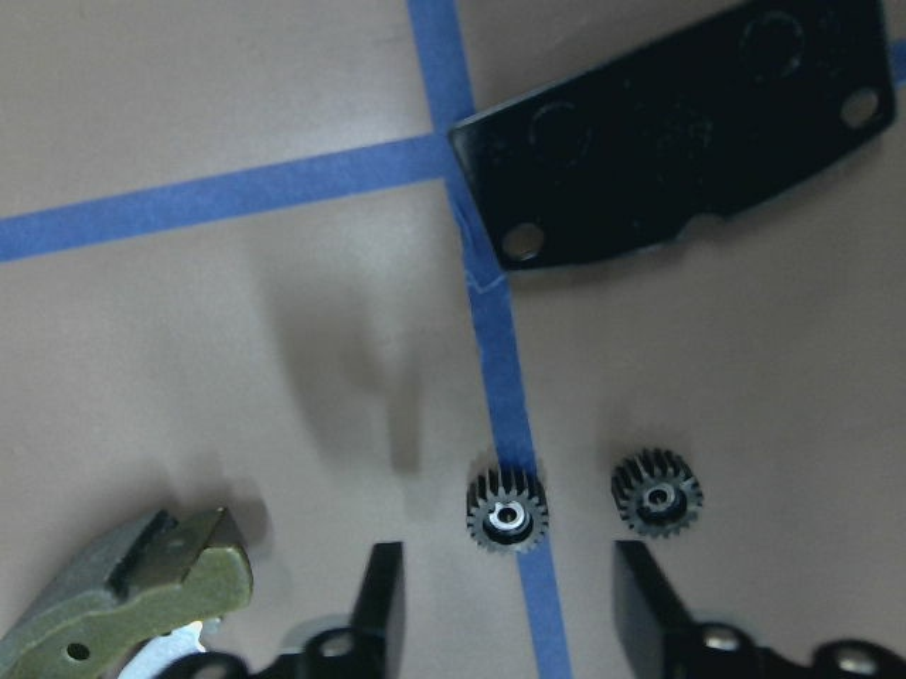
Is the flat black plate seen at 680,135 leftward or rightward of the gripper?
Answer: right
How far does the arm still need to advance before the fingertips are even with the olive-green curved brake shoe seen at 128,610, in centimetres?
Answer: 0.5 centimetres
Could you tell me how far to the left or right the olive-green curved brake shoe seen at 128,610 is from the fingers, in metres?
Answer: 0.097 metres left
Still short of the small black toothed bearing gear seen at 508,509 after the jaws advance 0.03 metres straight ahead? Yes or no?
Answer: no
